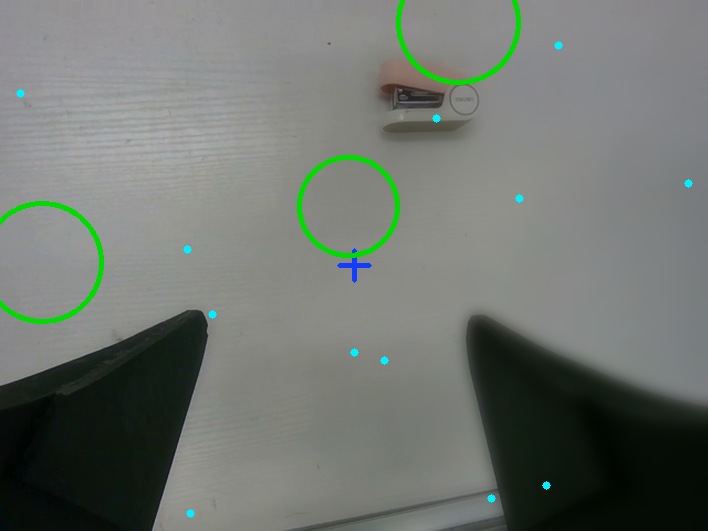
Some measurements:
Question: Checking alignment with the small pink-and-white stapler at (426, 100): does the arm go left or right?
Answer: right

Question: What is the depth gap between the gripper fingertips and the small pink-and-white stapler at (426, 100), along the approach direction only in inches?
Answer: about 7.2 inches

